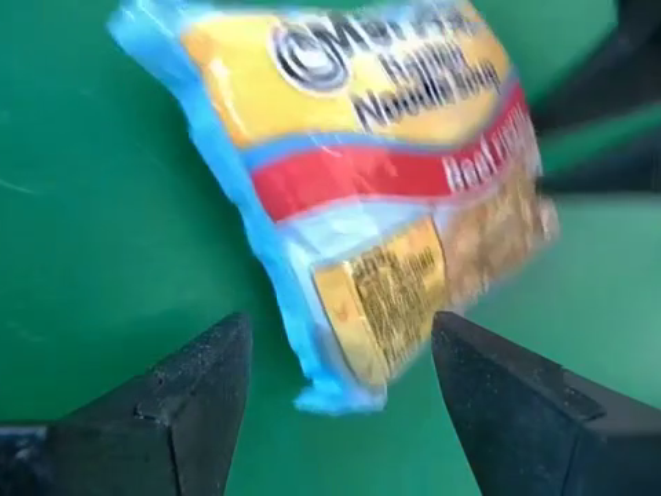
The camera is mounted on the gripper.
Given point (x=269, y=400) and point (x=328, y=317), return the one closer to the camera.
point (x=328, y=317)
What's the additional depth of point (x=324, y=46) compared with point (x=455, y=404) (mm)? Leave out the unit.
23
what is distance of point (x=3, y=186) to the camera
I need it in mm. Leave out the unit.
103
